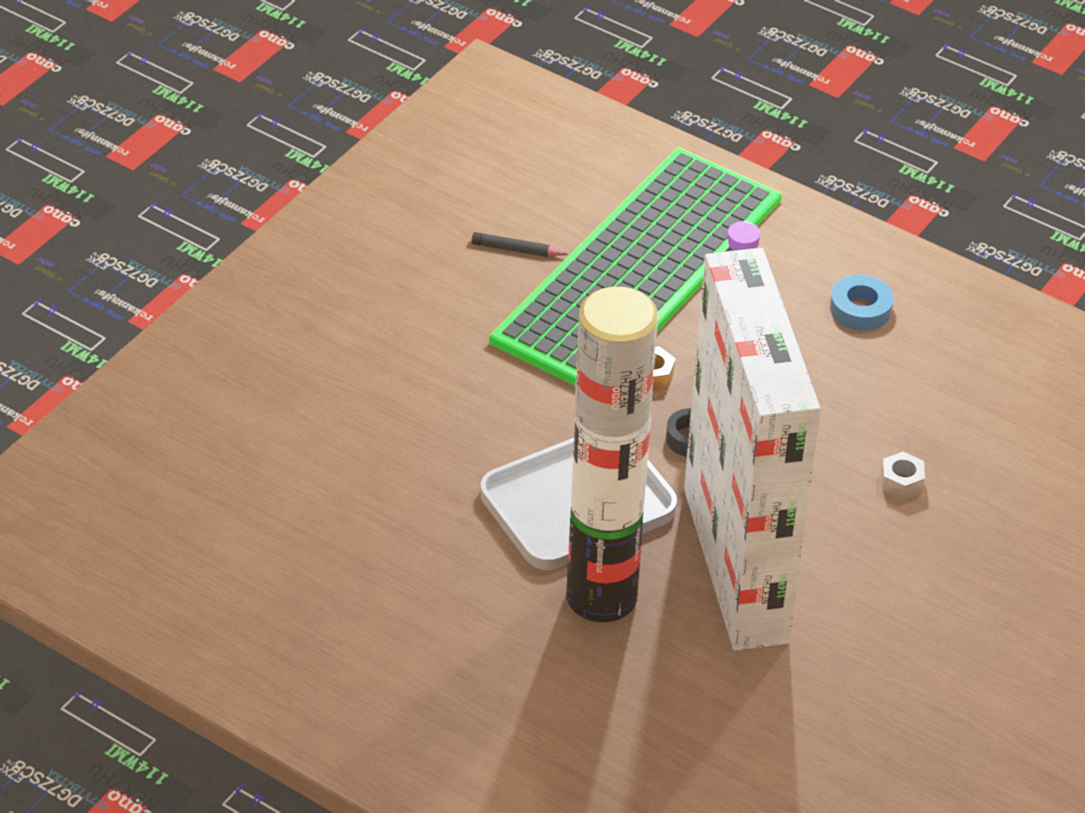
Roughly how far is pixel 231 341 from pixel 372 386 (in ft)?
0.509

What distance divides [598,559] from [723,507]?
0.405 ft

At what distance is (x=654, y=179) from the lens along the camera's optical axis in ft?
10.275

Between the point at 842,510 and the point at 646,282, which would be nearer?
the point at 842,510

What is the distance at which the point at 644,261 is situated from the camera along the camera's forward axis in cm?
304.2

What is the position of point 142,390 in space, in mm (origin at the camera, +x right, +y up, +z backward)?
(-394, 16, -2913)

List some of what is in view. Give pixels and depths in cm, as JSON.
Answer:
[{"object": "keyboard", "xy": [637, 256], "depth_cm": 304.6}, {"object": "box", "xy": [750, 447], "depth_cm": 253.2}]

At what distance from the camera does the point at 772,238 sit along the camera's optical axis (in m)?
3.095

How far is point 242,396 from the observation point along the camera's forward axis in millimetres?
2912

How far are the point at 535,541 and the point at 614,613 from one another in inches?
4.80

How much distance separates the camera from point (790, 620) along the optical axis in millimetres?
2682

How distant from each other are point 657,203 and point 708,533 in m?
0.487

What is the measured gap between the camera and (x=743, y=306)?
2573 millimetres

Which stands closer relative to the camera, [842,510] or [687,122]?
[842,510]

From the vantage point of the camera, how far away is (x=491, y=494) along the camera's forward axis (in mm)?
2823

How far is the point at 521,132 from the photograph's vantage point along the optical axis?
320.6cm

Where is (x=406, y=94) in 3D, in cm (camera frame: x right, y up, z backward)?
(-20.3, 46.6, -441.1)
